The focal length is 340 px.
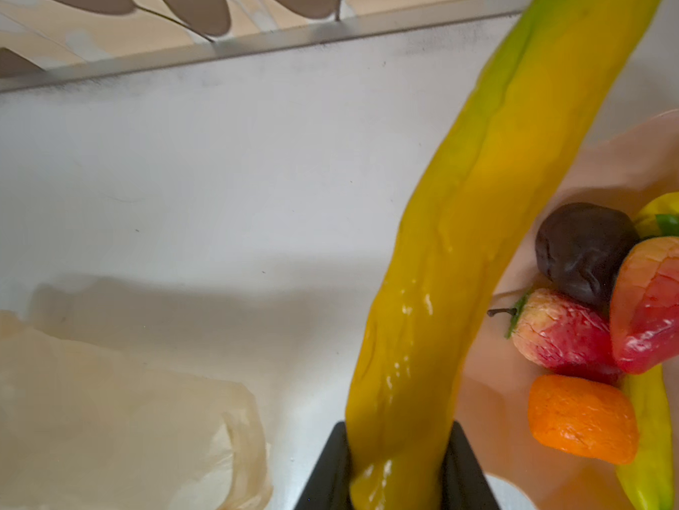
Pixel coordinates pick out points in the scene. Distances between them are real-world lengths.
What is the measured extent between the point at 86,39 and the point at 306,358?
0.45 metres

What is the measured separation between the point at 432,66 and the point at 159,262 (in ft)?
1.11

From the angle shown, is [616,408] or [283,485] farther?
[283,485]

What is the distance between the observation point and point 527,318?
198mm

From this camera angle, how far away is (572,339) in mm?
182

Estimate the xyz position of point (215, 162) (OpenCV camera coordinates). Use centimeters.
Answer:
(-12.7, -9.3, 38.5)

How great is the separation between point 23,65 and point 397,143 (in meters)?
0.54

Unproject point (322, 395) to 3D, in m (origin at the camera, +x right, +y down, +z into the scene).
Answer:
(-0.011, 0.117, 0.309)

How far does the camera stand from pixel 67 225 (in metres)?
0.46

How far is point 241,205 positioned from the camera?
0.37m

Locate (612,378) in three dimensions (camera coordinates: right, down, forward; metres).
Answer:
(0.165, 0.070, 0.178)

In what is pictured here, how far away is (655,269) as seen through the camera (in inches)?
5.72

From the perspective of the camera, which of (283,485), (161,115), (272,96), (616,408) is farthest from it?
(161,115)

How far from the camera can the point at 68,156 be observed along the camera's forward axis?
1.569 ft

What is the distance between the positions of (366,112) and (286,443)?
29.5cm

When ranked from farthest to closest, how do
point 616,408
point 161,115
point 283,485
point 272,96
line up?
point 161,115 → point 272,96 → point 283,485 → point 616,408

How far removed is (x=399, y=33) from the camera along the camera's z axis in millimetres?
313

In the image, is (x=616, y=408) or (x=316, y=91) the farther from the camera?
(x=316, y=91)

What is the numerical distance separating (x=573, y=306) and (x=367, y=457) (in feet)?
0.56

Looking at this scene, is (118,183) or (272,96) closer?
(272,96)

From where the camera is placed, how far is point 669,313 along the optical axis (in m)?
0.14

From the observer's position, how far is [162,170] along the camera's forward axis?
41.4 centimetres

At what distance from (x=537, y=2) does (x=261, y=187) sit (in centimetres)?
31.0
